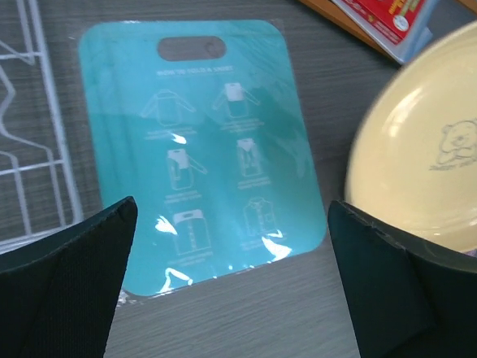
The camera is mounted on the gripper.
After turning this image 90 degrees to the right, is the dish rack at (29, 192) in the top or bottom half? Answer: Top
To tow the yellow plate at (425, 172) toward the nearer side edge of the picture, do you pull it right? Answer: Yes
